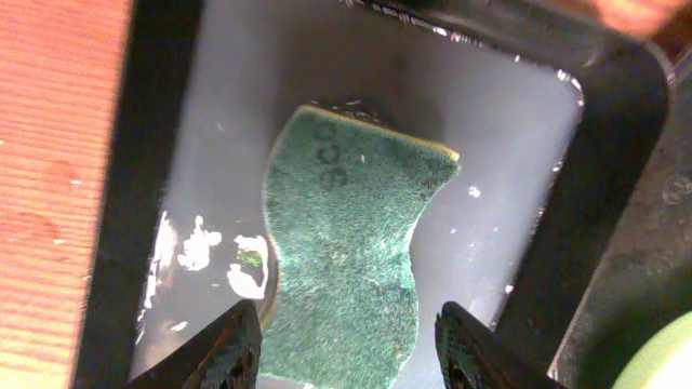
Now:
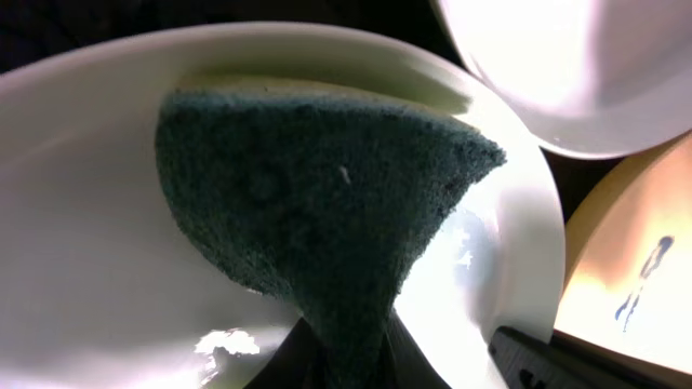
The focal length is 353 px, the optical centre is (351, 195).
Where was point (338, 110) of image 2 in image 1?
moved
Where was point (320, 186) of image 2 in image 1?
moved
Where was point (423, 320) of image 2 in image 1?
out of view
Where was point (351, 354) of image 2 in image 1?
moved
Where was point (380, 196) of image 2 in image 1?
moved
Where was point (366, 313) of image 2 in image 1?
moved
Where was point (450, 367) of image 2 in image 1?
out of view
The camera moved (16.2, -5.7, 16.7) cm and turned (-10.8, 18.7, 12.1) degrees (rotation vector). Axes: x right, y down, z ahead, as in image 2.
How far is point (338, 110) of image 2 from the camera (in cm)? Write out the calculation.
In image 1: it moved, so can't triangulate
Estimated depth ≈ 7.1 cm
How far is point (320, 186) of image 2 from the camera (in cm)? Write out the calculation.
In image 1: it moved, so can't triangulate
Estimated depth ≈ 7.3 cm
